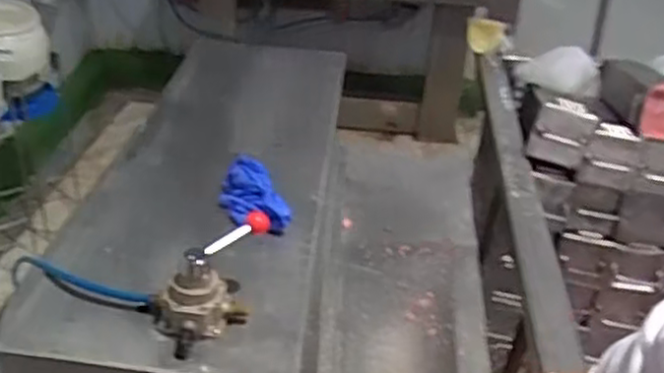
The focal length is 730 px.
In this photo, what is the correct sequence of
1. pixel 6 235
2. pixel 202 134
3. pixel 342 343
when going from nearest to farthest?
pixel 342 343
pixel 202 134
pixel 6 235

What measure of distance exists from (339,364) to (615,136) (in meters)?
0.836

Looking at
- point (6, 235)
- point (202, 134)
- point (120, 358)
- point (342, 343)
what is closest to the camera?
point (120, 358)

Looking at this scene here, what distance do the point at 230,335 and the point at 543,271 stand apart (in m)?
1.005

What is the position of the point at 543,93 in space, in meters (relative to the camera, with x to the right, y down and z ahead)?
(0.544, -0.242, 1.960)

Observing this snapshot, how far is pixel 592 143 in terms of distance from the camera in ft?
5.012

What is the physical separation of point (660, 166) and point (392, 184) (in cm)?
53.0

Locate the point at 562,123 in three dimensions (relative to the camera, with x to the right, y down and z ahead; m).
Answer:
(0.466, -0.128, 1.544)

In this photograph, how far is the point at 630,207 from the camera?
5.156 ft

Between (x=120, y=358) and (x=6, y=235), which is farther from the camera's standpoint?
(x=6, y=235)

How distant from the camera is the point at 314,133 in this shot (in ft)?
4.017

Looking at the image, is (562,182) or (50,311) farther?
(562,182)

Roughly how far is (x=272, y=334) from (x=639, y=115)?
1.065 meters

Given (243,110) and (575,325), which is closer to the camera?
(243,110)

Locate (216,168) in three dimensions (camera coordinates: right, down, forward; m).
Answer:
(-0.177, -0.027, 1.100)

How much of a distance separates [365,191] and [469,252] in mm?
273

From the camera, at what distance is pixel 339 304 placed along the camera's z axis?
3.633ft

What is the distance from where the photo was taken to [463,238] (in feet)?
4.376

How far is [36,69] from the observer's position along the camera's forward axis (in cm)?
250.8

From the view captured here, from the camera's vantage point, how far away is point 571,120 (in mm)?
1548

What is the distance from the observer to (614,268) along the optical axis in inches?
64.03

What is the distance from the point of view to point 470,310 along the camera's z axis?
1.158 m

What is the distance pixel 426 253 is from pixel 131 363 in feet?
2.239
